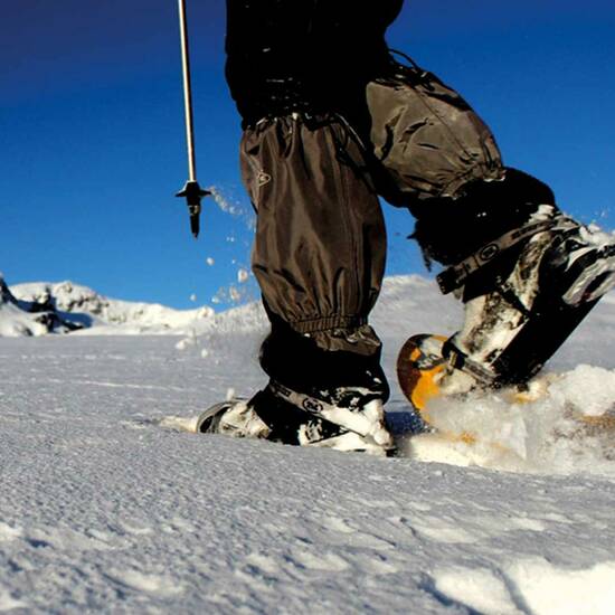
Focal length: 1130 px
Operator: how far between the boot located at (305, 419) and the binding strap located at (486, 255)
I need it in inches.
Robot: 14.4 in
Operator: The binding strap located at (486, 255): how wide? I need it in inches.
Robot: 1.0 in
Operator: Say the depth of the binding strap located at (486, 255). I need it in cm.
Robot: 168.3 cm
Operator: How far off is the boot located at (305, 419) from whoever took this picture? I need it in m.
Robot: 1.621 m
